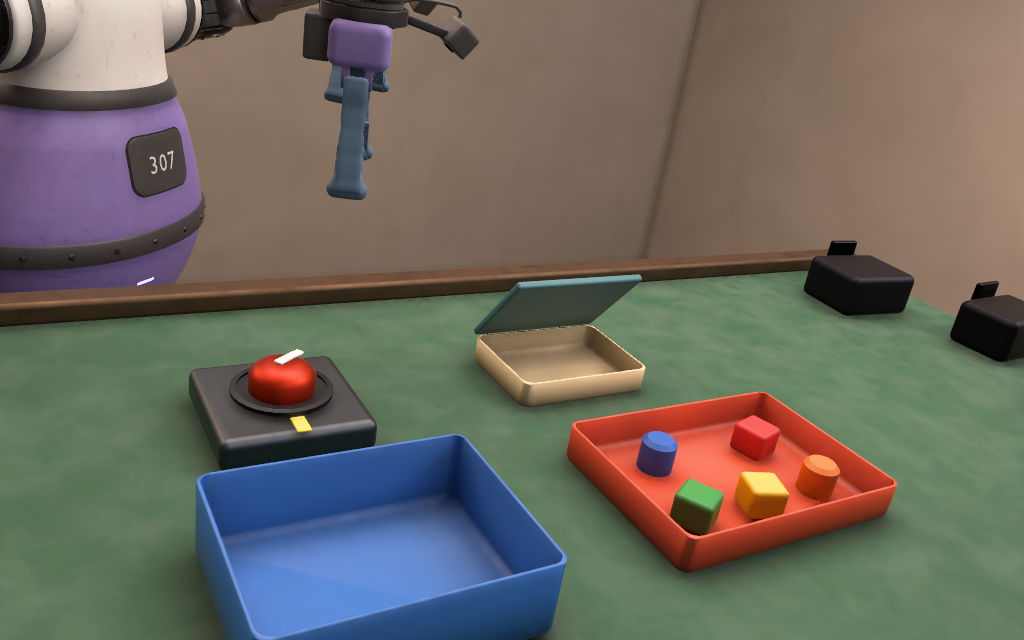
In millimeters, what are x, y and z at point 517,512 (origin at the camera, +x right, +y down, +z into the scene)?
(4, 134, 607)

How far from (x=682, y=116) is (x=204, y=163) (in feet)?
6.37

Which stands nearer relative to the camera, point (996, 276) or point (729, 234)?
point (996, 276)

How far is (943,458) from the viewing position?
0.89 m

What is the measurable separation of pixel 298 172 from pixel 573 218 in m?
1.21

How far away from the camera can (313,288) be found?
0.98 meters

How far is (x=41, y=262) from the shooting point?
1080mm

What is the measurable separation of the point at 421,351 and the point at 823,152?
253.3cm

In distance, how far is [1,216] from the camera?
1052 mm

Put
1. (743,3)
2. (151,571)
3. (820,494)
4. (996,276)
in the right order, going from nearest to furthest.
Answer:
1. (151,571)
2. (820,494)
3. (996,276)
4. (743,3)

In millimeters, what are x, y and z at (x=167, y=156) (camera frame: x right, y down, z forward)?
(-467, -222, 1187)

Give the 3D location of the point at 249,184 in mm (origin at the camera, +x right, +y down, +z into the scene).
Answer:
(-887, -458, 2957)

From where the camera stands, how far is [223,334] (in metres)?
0.90

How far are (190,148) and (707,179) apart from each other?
266.1cm

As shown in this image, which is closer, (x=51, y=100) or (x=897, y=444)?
(x=897, y=444)

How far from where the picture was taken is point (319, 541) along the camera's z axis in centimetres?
62.3

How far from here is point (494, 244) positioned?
3554 mm

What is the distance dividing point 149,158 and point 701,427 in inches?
31.23

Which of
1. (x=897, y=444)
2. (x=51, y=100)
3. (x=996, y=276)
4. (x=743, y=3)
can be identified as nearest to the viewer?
(x=897, y=444)

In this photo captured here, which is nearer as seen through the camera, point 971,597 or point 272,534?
point 272,534

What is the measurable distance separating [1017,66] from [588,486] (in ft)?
7.77

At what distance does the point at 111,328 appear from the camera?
34.28 inches

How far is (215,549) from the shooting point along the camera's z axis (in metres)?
0.53
